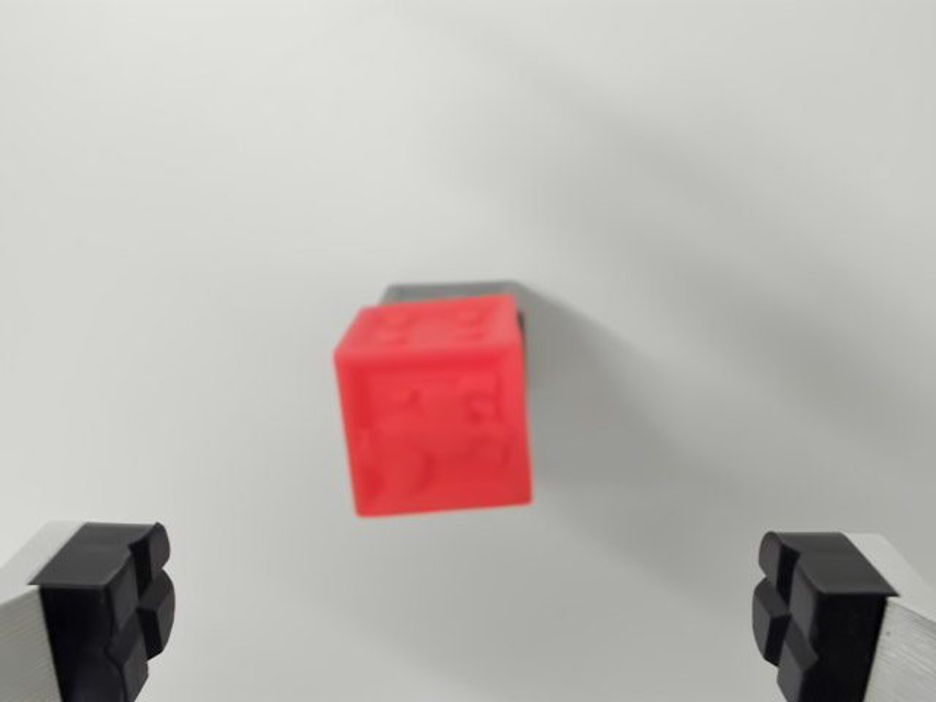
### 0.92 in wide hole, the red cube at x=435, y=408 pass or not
no

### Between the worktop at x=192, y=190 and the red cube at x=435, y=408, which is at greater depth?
worktop

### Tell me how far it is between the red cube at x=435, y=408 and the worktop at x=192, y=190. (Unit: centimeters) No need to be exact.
16

